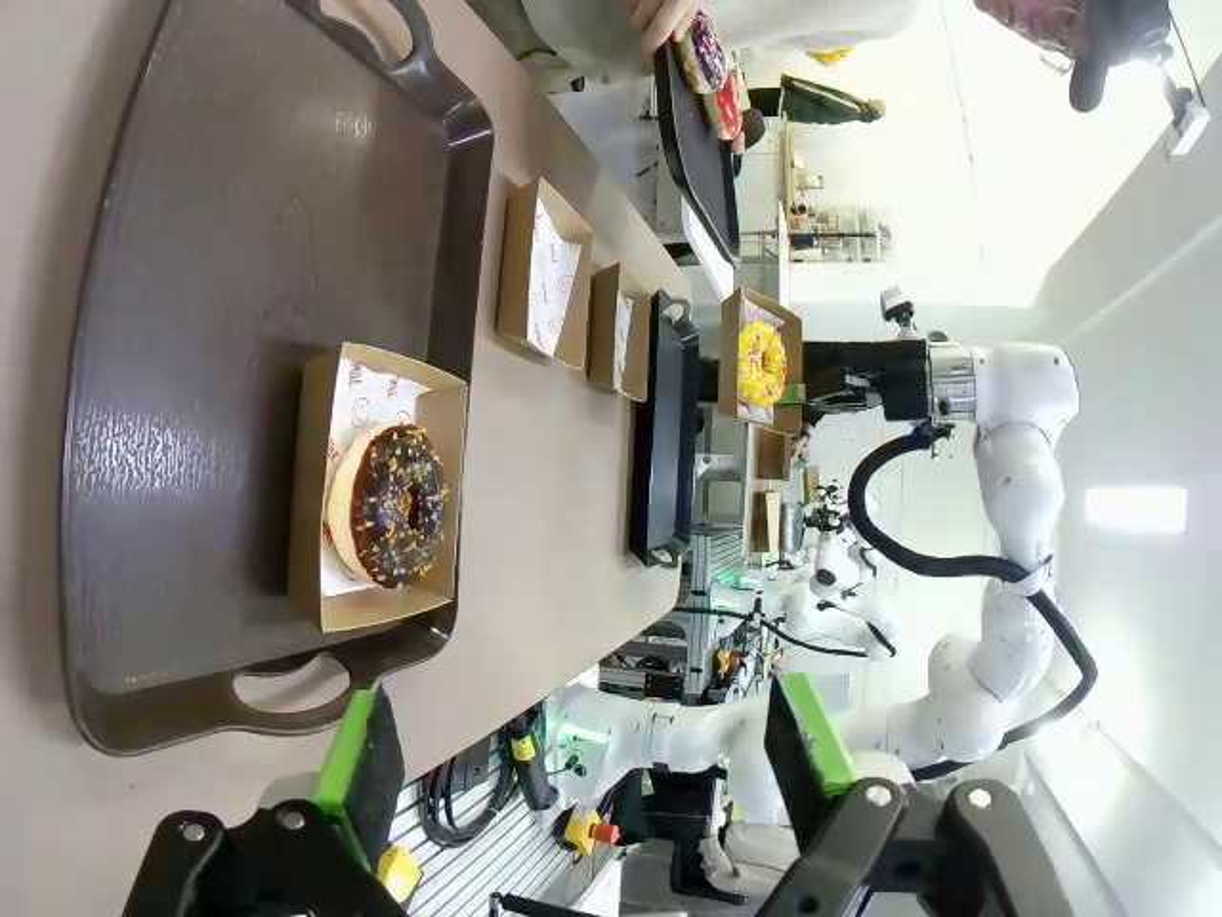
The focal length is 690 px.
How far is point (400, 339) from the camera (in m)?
0.429
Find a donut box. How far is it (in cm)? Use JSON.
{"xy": [527, 291], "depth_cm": 54.7}
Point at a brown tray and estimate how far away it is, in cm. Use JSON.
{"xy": [294, 209], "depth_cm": 32.8}
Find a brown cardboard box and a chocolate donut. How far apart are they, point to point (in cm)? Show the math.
Brown cardboard box: pixel (443, 405), depth ~ 44.4 cm
Chocolate donut: pixel (388, 495), depth ~ 37.0 cm
Difference across the image ~ 5.8 cm
Depth difference = 44.4 - 37.0 = 7.4 cm
Distance = sqrt(difference across the image**2 + depth difference**2) = sqrt(5.8**2 + 7.4**2) = 9.4 cm
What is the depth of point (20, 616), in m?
0.190
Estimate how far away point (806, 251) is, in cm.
454.5
